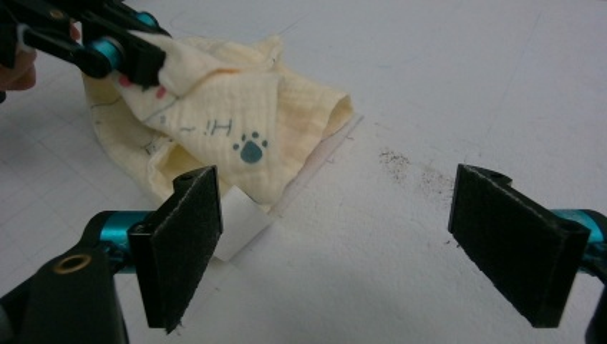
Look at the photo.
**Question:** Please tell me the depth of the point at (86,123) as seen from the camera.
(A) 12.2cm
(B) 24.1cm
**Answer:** (B) 24.1cm

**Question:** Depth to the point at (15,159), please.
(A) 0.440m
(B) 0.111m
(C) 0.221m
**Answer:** (C) 0.221m

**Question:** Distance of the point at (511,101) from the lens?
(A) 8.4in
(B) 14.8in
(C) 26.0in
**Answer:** (A) 8.4in

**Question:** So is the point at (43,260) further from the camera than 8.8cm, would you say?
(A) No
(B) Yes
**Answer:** (B) Yes

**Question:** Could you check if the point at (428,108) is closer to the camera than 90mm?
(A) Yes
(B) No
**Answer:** (B) No

